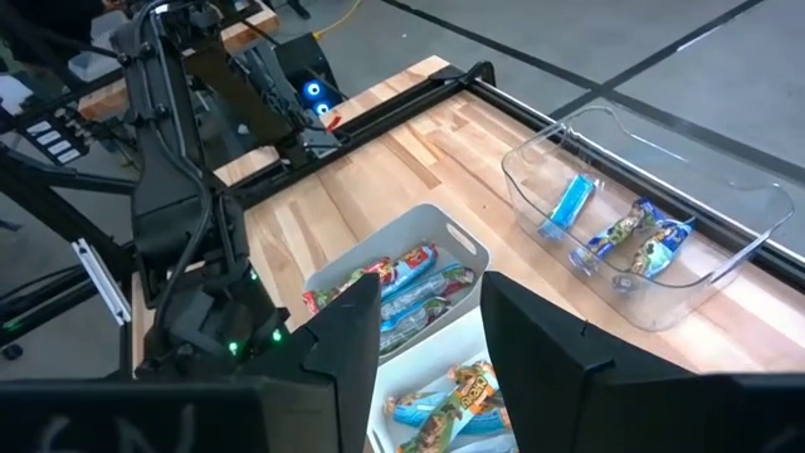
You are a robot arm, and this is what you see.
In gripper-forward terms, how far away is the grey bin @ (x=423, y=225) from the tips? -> ~408 millimetres
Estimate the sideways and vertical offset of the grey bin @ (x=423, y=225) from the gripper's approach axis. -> 18 millimetres right, then 137 millimetres down
